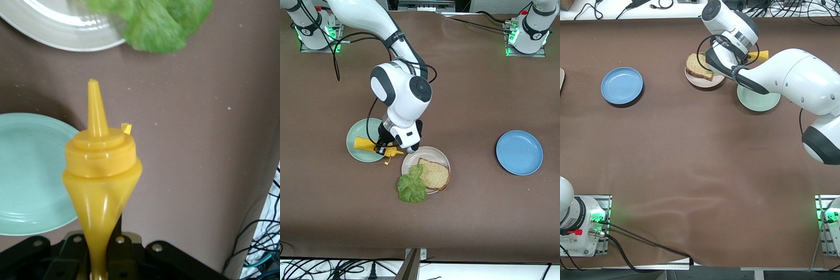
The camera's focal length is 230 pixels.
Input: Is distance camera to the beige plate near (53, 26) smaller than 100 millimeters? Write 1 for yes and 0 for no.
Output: 0
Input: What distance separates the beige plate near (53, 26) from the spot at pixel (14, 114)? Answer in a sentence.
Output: As the crow flies, the beige plate near (53, 26) to the spot at pixel (14, 114) is 99 millimeters.
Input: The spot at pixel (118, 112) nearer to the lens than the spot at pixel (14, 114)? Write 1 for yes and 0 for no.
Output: 0
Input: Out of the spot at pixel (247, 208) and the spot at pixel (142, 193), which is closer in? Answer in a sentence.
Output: Of the spot at pixel (247, 208) and the spot at pixel (142, 193), nearest the camera position is the spot at pixel (142, 193).
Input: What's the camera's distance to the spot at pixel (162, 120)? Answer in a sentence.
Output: The z-distance from the camera to the spot at pixel (162, 120) is 337 millimeters.
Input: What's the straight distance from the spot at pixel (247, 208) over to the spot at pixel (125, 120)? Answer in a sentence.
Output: A straight line from the spot at pixel (247, 208) to the spot at pixel (125, 120) would be 412 millimeters long.
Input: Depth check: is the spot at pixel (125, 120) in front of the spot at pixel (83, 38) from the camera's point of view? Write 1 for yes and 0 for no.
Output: 0
